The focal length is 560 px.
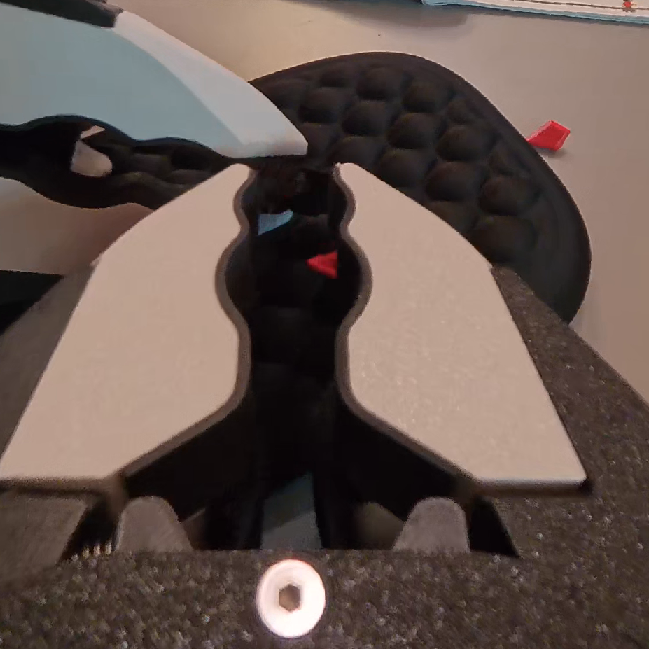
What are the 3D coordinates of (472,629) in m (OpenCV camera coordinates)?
(0.012, 0.024, 0.055)

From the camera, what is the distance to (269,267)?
15.5 centimetres

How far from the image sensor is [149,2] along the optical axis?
9.23 inches

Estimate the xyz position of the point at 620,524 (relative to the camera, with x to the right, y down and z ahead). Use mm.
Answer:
(31, 19, 67)

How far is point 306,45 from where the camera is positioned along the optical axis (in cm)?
21.8

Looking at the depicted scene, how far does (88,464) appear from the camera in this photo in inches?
2.68

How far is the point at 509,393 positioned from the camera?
78 mm

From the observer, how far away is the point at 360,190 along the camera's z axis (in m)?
0.112

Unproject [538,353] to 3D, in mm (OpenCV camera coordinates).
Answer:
(30, 2, 84)

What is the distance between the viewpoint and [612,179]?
0.184m

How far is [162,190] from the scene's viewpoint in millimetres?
139

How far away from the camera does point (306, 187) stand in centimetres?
14.2
